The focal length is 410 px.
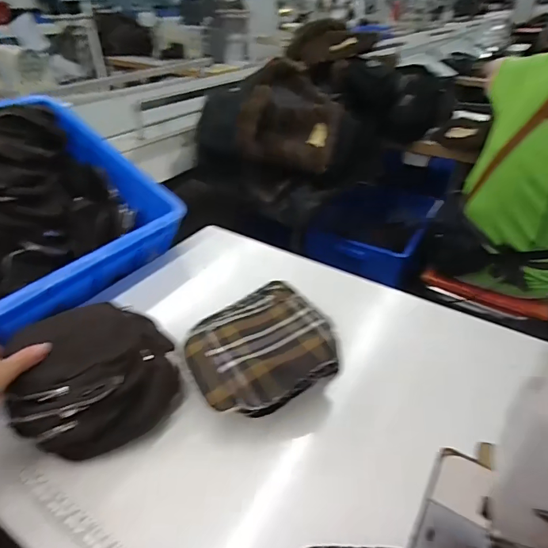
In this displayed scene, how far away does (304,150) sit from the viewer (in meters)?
1.006

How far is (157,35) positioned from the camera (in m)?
2.469

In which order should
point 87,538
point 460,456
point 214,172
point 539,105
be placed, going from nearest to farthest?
point 87,538 → point 460,456 → point 539,105 → point 214,172

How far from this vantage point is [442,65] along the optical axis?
2344mm

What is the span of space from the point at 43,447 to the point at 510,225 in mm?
999

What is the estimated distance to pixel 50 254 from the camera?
2.053 feet

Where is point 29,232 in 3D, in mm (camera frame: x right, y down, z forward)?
(-367, -62, 616)

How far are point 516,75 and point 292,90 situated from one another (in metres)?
0.554

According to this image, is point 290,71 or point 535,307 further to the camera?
point 290,71

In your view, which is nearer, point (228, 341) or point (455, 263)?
point (228, 341)

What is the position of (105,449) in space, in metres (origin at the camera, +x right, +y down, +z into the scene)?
(-0.172, 0.179, 0.416)

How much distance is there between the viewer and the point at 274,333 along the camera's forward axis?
0.492 meters

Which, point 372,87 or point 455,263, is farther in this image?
point 372,87

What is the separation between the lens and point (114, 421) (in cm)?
42.3

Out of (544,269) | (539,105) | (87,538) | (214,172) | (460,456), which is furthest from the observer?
(214,172)

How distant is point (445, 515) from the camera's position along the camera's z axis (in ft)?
1.227

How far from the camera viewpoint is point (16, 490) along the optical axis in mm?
387

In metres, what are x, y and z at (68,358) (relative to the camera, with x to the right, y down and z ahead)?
(-0.226, 0.093, 0.449)

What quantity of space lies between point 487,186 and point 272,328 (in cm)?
75.9

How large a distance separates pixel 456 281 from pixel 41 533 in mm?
1012

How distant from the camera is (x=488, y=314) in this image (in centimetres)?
106.4

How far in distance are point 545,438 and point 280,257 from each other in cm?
51.3

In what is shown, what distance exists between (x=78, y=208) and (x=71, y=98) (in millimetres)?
1223
